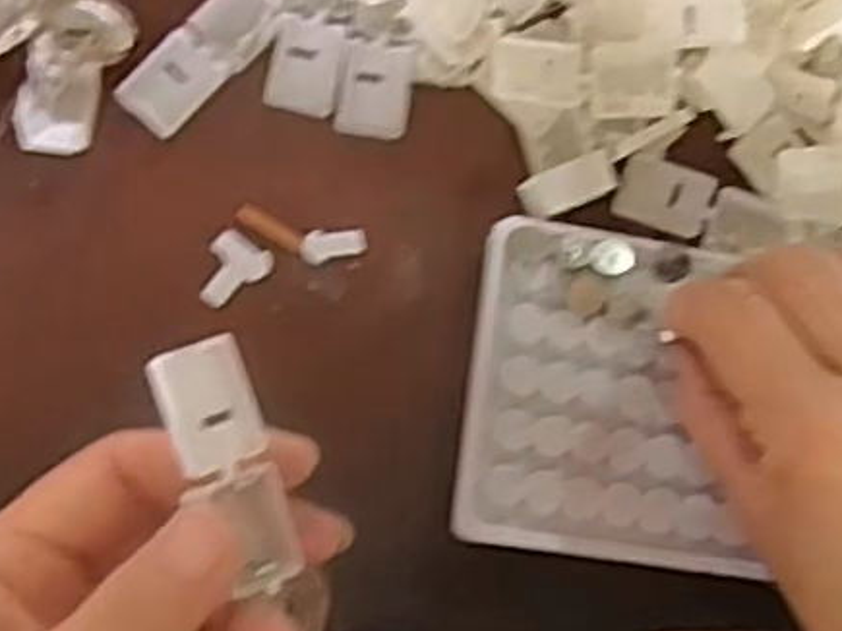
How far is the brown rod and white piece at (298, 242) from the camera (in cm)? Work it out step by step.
Edge pixels: (236, 224), (366, 252)
True size ~ 4.0 cm
Apparent size = sqrt((366 - 236)**2 + (252 - 224)**2) = 133 px
Focal length ~ 1170 px
Distance = focal length * true size / apparent size = 1170 * 4.0 / 133 = 35.2 cm
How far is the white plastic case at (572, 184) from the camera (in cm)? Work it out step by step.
Edge pixels: (522, 205), (615, 167)
True size ~ 3.1 cm
Apparent size = sqrt((615 - 522)**2 + (205 - 167)**2) = 100 px
Distance = focal length * true size / apparent size = 1170 * 3.1 / 100 = 36.3 cm
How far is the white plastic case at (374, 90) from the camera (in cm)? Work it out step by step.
Edge pixels: (383, 41), (370, 139)
True size ~ 3.0 cm
Apparent size = sqrt((383 - 370)**2 + (139 - 41)**2) = 99 px
Distance = focal length * true size / apparent size = 1170 * 3.0 / 99 = 35.5 cm
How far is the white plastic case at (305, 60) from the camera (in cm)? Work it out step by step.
Edge pixels: (316, 17), (296, 115)
True size ~ 3.0 cm
Apparent size = sqrt((316 - 296)**2 + (115 - 17)**2) = 100 px
Distance = focal length * true size / apparent size = 1170 * 3.0 / 100 = 35.1 cm
